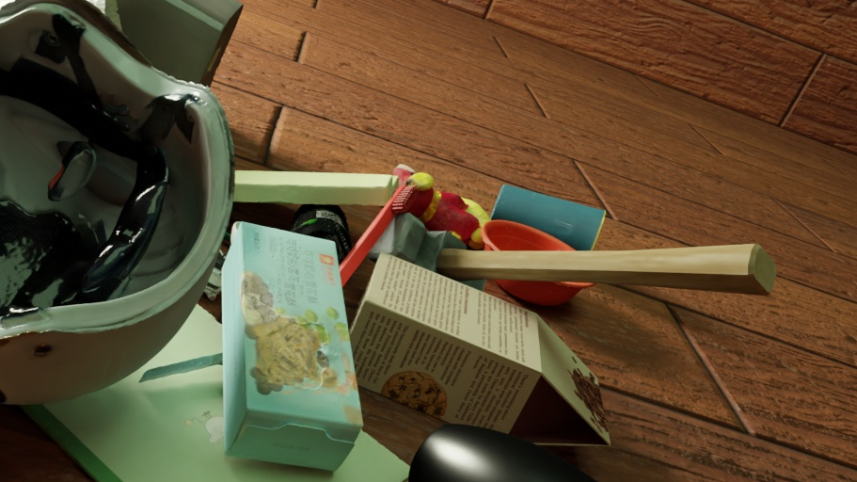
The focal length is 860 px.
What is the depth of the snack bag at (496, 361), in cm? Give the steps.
Endpoints: (349, 333), (610, 437)
Real size ≈ 22.0 cm
Size in the image = √((610 − 349)² + (437 − 333)²) = 281 px
Distance = focal length × real size / size in the image = 860 × 22.0 / 281 = 67.3 cm
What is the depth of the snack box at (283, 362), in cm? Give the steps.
Endpoints: (286, 230), (293, 465)
Real size ≈ 15.7 cm
Size in the image = √((293 − 286)² + (465 − 230)²) = 235 px
Distance = focal length × real size / size in the image = 860 × 15.7 / 235 = 57.5 cm
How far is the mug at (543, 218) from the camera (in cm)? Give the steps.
Endpoints: (494, 202), (600, 231)
Real size ≈ 12.9 cm
Size in the image = √((600 − 494)² + (231 − 202)²) = 110 px
Distance = focal length × real size / size in the image = 860 × 12.9 / 110 = 100.9 cm
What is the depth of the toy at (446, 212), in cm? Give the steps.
Endpoints: (392, 171), (490, 220)
Real size ≈ 12.1 cm
Size in the image = √((490 − 392)² + (220 − 171)²) = 110 px
Distance = focal length × real size / size in the image = 860 × 12.1 / 110 = 94.6 cm
